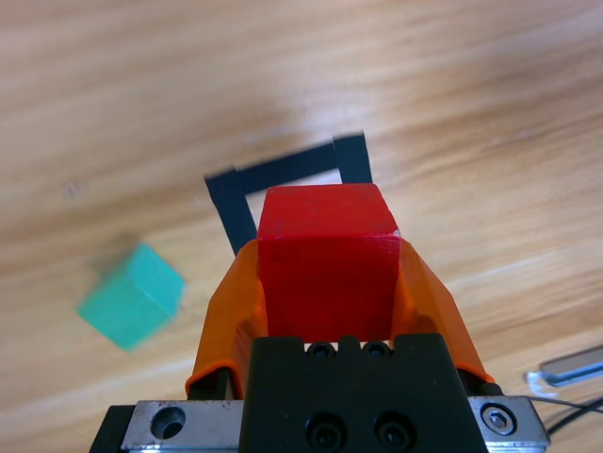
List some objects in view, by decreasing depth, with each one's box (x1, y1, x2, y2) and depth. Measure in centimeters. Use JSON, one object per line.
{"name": "metal bar", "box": [541, 346, 603, 387], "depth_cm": 32.1}
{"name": "black tape square", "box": [205, 134, 372, 254], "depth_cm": 23.4}
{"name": "teal cube", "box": [77, 243, 185, 350], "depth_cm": 20.9}

